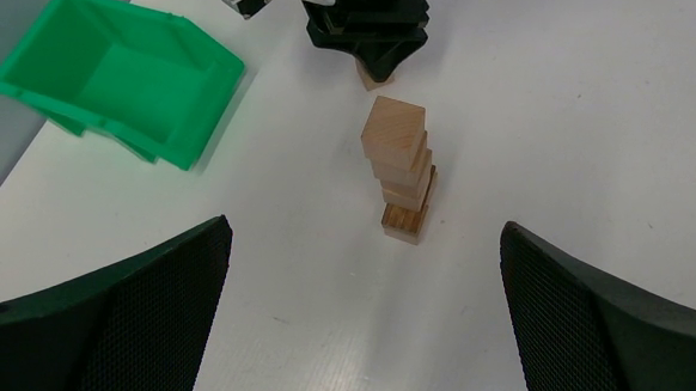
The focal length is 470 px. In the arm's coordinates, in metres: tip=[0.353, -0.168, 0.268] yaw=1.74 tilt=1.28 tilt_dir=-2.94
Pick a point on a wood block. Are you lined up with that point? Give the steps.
Wood block: at (395, 129)
Spot straight below the gripper: (403, 314)
Offset right in the image: about 0.004 m
Offset up in the image: about 0.084 m
Image right, in the arm's axes = (cos(yaw), sin(yaw)) = (cos(1.74), sin(1.74)) = (-0.168, 0.986)
Image up, in the arm's axes = (-sin(yaw), cos(yaw)) = (-0.986, -0.168)
Move = offset right * image right + offset up * image up = 0.004 * (-0.168, 0.986) + 0.084 * (-0.986, -0.168) = (-0.083, -0.010) m
Target = tip + move = (0.353, -0.168) + (-0.083, -0.010) = (0.270, -0.178) m
Length of the move = sqrt((-0.083)^2 + (-0.010)^2) = 0.084 m
Lined up (within 0.02 m)? 0.084 >= 0.02, so no
